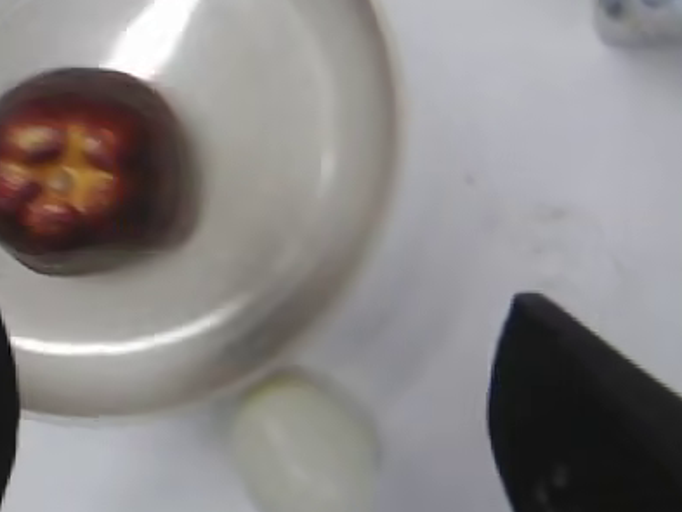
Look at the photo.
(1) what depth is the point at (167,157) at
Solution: The camera is 27.9 centimetres from the point at (167,157).
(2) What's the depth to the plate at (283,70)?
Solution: Depth: 28.9 centimetres.
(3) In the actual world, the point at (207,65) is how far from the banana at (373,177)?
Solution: I don't see the banana anywhere in the frame.
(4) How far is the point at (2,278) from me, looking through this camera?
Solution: Its depth is about 30.3 centimetres.
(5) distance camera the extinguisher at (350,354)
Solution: I can't tell, because I don't see any extinguisher.
